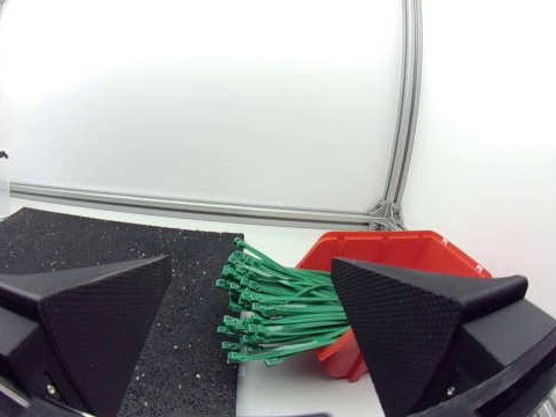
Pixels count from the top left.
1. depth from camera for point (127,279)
68 mm.
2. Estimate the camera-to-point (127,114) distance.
Roughly 535 mm.
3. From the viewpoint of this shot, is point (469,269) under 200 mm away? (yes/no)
No.
